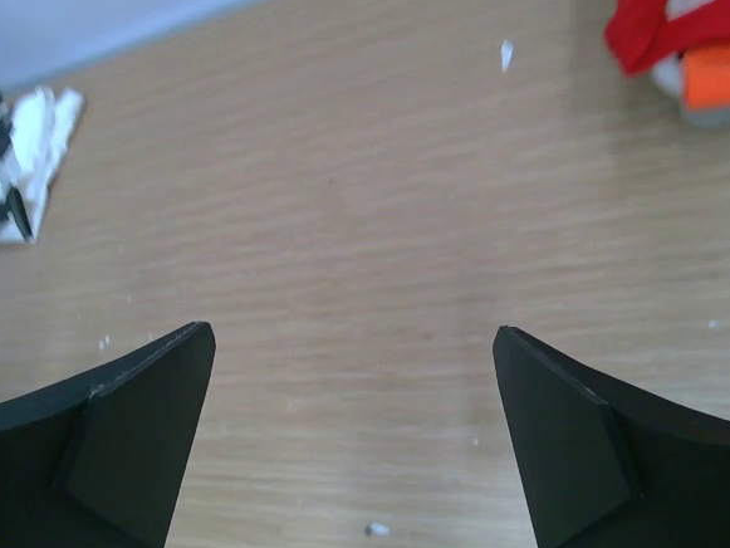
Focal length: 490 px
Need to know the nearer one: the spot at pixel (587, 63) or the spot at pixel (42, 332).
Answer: Closer: the spot at pixel (587, 63)
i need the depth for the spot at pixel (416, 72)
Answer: Depth: 50.4 cm.
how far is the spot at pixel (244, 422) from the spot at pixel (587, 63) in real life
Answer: About 45.0 cm.
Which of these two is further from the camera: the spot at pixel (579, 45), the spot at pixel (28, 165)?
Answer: Looks like the spot at pixel (28, 165).
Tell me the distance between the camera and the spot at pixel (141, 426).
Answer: 10.2 cm or so.
